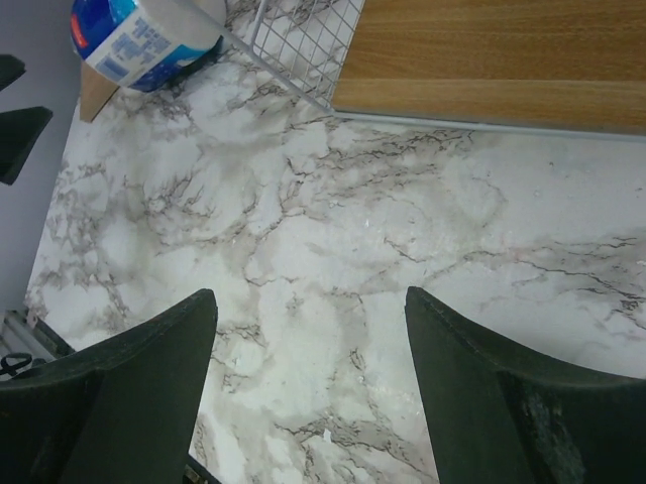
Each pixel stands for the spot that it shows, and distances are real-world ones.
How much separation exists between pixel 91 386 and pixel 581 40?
0.227m

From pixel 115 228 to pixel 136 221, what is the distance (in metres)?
0.049

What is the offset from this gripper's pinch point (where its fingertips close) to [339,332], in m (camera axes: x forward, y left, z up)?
(0.099, -0.015, -0.035)

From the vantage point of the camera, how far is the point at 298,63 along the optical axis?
31.8 cm

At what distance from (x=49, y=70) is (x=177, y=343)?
0.747 metres

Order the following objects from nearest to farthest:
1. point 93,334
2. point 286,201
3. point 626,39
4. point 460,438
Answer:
point 460,438 < point 626,39 < point 286,201 < point 93,334

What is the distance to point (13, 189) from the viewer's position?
63.2 cm

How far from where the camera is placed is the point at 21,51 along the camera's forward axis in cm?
61.6

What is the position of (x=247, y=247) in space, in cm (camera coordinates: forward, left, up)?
(31.6, 6.2, -0.3)

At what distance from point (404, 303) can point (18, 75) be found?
1.078 feet

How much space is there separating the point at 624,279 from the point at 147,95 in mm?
505

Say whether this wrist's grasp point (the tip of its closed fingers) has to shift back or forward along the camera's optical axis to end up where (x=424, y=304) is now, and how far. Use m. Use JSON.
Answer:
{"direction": "back", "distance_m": 0.028}

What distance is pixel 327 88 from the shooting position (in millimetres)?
292

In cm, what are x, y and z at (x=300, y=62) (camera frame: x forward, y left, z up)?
(31.6, 2.0, 14.6)

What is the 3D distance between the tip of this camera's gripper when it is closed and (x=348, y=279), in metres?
0.104

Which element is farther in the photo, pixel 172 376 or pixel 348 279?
pixel 348 279

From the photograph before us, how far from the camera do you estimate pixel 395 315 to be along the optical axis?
226 mm

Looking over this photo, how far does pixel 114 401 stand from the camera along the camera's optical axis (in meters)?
0.077

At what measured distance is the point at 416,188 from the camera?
23.2cm

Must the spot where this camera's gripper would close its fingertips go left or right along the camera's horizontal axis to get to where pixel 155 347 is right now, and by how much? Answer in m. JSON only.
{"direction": "left", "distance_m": 0.035}

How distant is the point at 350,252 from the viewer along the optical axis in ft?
0.830

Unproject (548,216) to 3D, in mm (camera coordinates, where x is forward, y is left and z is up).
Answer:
(187, -106, 13)

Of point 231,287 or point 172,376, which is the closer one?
point 172,376

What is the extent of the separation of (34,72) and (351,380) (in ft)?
2.364

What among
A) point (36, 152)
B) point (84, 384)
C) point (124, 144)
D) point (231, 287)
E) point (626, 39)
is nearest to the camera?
point (84, 384)

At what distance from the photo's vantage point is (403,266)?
22.9cm

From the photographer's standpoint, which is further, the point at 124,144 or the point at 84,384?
the point at 124,144
